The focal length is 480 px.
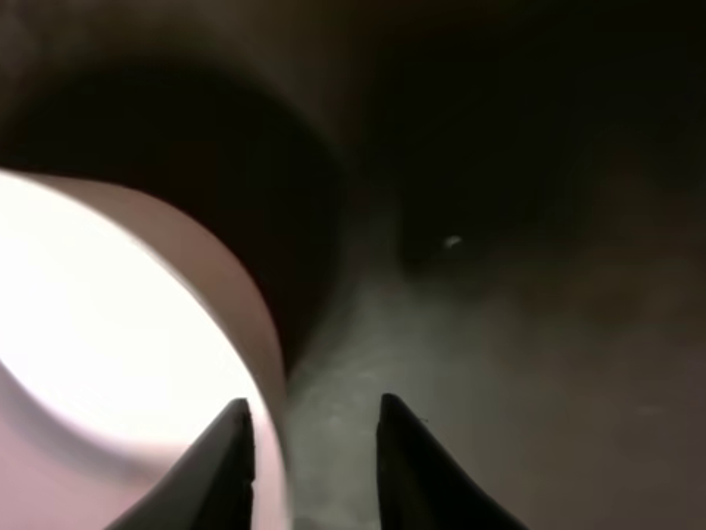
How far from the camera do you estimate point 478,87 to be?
111 mm

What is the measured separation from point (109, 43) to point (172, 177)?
35mm

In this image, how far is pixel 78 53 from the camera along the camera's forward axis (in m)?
0.11

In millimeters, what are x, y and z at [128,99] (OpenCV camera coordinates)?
(-57, -42, 115)

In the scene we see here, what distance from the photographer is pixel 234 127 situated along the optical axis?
11.6cm

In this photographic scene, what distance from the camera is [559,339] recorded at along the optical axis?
130mm

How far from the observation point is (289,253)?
126mm

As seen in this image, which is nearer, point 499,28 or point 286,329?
point 499,28

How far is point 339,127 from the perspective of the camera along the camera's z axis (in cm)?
11.5

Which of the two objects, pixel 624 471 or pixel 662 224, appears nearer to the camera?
pixel 662 224

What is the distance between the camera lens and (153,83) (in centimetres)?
11.4

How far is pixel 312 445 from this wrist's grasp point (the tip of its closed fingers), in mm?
55

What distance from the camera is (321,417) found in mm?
142

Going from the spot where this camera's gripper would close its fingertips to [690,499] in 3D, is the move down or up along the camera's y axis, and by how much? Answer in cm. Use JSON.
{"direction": "down", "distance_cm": 3.2}

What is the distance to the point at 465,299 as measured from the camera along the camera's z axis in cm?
12.8

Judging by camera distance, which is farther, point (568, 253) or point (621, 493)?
point (621, 493)

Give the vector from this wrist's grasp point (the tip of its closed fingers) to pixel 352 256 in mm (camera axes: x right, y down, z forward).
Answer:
(9, -37, 31)

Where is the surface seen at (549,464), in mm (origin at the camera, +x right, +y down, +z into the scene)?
(56, 57, 142)

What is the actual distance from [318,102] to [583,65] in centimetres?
5.9

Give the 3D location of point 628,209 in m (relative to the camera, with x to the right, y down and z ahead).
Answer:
(0.064, -0.013, 0.119)

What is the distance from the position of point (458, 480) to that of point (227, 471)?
0.03m

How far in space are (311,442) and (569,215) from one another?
0.314ft

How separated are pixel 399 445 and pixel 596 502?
0.11m

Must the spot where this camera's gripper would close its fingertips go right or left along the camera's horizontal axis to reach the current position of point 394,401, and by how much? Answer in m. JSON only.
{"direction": "right", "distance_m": 0.017}
